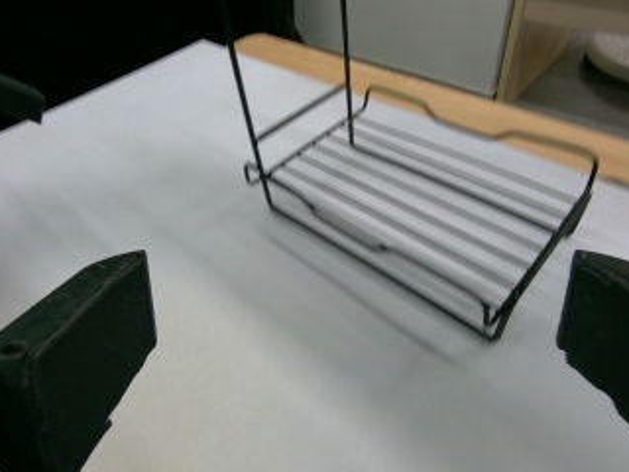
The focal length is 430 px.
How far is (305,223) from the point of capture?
0.34 metres

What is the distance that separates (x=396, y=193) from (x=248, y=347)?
0.563 feet

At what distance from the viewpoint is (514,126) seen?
1.406 feet

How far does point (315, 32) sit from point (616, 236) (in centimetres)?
174.7

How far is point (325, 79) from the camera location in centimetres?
53.5

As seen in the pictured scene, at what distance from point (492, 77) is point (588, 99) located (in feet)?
1.28

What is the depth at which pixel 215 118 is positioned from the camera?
466 millimetres

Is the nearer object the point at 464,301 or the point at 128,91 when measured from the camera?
the point at 464,301

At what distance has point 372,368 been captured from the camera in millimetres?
246

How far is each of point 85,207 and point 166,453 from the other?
0.806ft

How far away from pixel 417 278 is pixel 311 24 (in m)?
1.76

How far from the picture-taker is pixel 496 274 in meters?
0.28

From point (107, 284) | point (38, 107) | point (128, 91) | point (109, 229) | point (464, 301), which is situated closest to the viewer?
point (107, 284)

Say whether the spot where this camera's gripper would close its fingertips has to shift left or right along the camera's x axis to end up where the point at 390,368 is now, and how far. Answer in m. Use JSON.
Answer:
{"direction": "right", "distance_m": 0.034}

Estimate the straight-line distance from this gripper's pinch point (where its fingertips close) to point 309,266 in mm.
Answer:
194

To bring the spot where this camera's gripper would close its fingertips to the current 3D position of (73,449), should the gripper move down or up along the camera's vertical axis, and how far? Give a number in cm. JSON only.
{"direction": "down", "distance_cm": 2.6}

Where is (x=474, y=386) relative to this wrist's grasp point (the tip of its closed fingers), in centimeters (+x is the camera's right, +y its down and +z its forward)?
(7.8, 7.6, 12.0)

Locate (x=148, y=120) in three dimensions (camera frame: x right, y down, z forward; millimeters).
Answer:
(-187, -130, 481)

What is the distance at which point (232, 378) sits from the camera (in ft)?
0.82

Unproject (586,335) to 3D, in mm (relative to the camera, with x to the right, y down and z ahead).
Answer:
(53, 19, 83)

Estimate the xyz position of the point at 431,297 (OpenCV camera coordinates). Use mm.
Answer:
(75, 40, 275)

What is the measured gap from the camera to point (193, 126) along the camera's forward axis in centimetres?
46.0

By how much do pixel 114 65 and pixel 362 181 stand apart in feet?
4.21

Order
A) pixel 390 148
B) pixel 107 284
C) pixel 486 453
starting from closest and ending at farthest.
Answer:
pixel 107 284 → pixel 486 453 → pixel 390 148

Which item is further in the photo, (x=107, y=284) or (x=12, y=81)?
(x=12, y=81)

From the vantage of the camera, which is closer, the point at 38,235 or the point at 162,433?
the point at 162,433

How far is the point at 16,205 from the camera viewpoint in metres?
0.40
